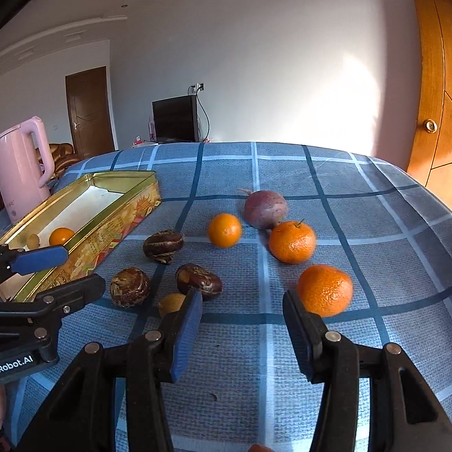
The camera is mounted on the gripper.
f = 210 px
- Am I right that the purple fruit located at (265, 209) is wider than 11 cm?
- no
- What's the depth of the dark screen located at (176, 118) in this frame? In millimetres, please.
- 1690 mm
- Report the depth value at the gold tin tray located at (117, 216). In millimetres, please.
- 233 mm
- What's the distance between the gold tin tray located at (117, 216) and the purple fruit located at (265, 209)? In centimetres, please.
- 18.2 cm
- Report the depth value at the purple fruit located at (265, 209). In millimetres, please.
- 237 mm
